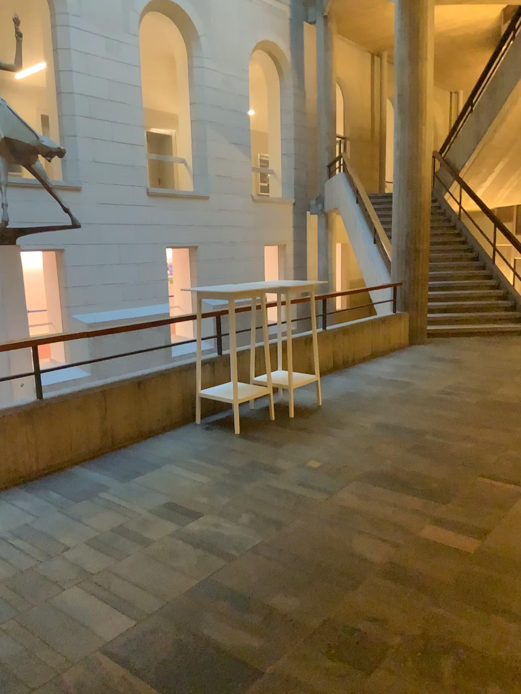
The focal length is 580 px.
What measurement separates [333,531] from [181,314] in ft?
7.54

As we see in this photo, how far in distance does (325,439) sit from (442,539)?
1.63 meters

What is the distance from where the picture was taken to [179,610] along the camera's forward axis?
2445mm

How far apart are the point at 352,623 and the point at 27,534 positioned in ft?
5.97

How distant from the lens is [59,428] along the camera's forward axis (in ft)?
13.4

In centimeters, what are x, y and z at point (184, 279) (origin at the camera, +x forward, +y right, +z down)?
(472, -61, -49)

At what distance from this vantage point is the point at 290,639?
2236 millimetres

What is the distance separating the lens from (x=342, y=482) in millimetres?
3699

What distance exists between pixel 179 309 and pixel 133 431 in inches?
41.4

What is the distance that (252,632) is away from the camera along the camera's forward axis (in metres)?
2.29

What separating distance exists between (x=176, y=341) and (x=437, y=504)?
7.98ft

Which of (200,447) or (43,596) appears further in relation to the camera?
(200,447)

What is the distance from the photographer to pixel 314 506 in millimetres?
3373

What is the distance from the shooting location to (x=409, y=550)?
9.38 ft

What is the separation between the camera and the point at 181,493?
3611 millimetres

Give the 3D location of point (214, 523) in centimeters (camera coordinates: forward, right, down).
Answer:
(320, -25, 102)

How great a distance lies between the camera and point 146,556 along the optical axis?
2.87 meters

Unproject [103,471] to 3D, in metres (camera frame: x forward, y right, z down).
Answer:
(3.99, -1.08, 0.92)

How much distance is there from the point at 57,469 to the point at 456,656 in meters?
2.92
